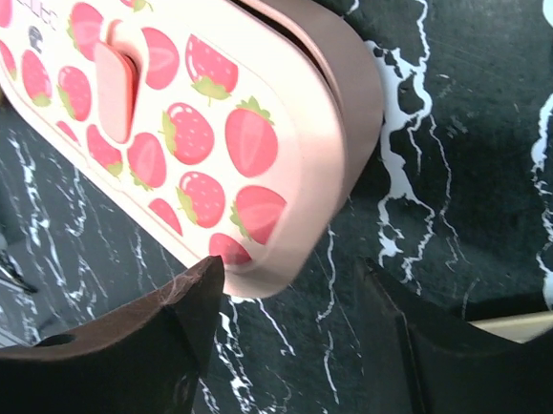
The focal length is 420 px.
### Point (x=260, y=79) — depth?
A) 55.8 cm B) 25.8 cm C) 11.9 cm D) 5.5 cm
C) 11.9 cm

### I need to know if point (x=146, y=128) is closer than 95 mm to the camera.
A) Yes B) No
B) No

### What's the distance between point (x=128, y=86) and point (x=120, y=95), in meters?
0.006 m

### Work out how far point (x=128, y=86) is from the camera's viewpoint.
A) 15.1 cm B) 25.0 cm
A) 15.1 cm

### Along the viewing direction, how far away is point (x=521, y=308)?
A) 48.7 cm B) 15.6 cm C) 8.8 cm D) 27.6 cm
B) 15.6 cm

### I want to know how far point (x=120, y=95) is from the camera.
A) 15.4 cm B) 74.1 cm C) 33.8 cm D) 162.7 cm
A) 15.4 cm

